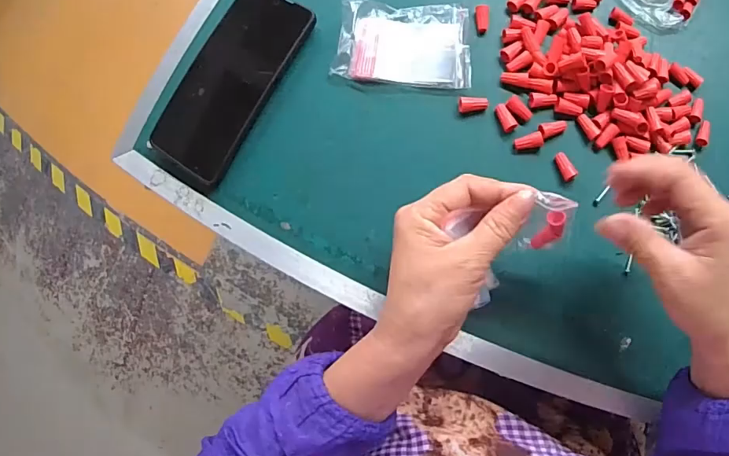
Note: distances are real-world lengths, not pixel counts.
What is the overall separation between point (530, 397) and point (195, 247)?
109.0cm

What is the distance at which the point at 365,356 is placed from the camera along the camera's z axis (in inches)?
11.44

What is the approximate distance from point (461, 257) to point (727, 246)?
0.149 metres

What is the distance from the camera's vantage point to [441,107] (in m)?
0.367

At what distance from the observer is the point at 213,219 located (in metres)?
0.380

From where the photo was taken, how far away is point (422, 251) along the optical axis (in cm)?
27.1

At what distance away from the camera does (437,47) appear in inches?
14.20

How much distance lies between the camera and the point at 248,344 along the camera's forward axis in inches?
48.41

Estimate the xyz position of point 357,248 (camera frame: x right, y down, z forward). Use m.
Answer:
(-0.005, 0.015, 0.366)

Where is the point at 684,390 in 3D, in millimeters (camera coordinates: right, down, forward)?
(210, 124, 268)

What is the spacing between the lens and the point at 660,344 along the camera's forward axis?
12.78 inches

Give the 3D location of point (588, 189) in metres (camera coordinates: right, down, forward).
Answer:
(0.172, -0.027, 0.345)

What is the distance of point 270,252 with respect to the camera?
37.5cm

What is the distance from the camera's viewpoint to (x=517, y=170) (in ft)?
1.162
